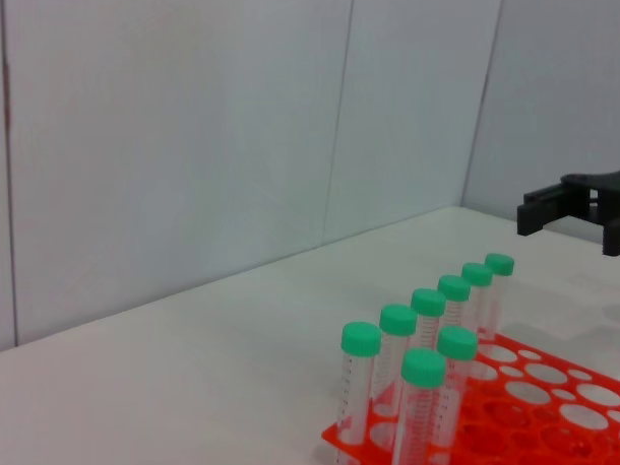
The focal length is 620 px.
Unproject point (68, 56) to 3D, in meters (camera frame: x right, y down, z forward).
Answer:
(-0.181, -0.132, 0.465)

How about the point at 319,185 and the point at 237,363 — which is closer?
the point at 237,363

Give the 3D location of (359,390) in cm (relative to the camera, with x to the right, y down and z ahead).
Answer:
(2.7, 8.6, 33.8)

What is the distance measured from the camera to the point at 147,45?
1.685 feet

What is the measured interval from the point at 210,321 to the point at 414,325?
263mm

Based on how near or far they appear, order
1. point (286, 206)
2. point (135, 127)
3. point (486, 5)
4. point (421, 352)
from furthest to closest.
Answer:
point (486, 5), point (286, 206), point (135, 127), point (421, 352)

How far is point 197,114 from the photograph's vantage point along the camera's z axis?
574mm

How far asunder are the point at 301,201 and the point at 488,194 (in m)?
0.431

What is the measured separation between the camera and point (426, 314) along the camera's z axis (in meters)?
0.383

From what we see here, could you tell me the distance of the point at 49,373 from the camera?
0.467 meters

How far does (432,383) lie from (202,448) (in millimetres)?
179

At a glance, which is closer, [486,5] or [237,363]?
[237,363]

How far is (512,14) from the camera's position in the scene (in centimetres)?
96.0

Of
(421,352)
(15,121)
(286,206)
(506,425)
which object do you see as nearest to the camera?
(421,352)

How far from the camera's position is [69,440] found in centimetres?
40.0

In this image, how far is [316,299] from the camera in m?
0.640

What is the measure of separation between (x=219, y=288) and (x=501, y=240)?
461 millimetres

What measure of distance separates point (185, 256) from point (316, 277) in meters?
0.155

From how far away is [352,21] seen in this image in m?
0.704

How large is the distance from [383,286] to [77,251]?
0.329m

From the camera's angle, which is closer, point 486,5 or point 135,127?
point 135,127

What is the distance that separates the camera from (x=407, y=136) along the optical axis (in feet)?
2.848

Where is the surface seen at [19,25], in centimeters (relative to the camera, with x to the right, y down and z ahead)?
(-20.2, -14.5, 43.3)
